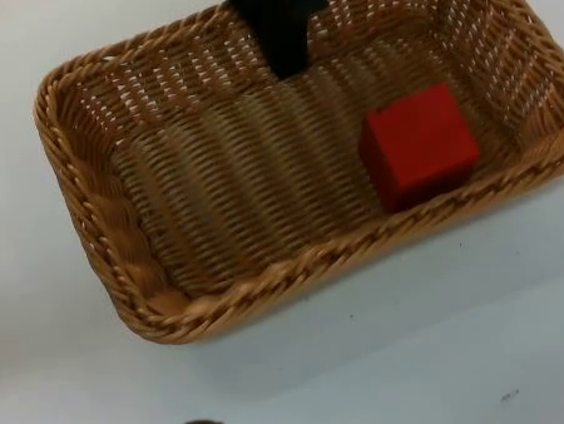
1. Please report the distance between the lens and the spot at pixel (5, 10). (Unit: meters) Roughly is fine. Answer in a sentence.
The spot at pixel (5, 10) sits 0.57 m from the camera.
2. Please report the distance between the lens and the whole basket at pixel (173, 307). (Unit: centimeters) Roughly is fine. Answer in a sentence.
The distance between the lens and the whole basket at pixel (173, 307) is 42 cm.
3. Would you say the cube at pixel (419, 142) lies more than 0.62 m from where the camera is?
No.
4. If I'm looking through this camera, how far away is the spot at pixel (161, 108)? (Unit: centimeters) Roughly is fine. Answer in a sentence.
The spot at pixel (161, 108) appears at a camera distance of 50 cm.
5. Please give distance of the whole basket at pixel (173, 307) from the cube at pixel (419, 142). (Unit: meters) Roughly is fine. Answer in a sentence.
The whole basket at pixel (173, 307) and the cube at pixel (419, 142) sit about 0.17 m from each other.
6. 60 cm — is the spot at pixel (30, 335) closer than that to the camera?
Yes.
